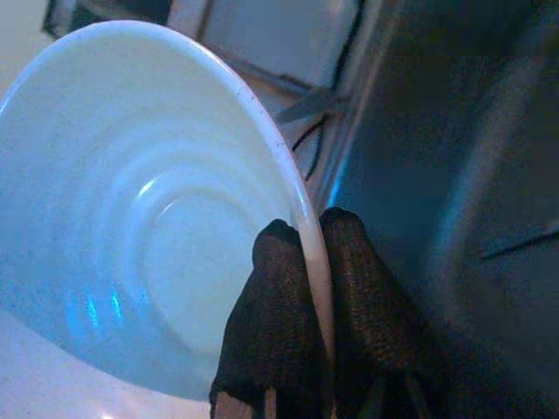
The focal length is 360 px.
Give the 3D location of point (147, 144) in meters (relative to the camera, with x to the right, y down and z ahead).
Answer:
(-0.052, -0.027, 0.137)

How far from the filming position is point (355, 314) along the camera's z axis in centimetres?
6.2

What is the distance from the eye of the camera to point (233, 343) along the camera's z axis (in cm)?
6.2

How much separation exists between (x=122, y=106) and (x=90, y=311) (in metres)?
0.09

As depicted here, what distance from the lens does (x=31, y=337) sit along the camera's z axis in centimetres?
15.2

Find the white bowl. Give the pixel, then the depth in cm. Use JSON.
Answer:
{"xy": [148, 219], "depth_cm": 15.2}

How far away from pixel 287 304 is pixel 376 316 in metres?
0.02

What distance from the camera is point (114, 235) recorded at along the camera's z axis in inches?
6.15

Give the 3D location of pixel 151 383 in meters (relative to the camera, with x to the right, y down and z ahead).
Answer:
(-0.054, 0.071, 0.146)

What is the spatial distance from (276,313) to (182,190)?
0.09 metres

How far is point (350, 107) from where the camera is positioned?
0.42 m

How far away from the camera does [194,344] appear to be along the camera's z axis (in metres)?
0.14

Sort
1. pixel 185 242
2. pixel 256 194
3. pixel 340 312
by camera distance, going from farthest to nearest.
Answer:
pixel 185 242 → pixel 256 194 → pixel 340 312

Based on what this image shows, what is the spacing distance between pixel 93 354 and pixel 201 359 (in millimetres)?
50

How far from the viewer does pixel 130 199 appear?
0.15 meters

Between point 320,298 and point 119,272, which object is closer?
point 320,298

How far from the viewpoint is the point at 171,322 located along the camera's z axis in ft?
0.49
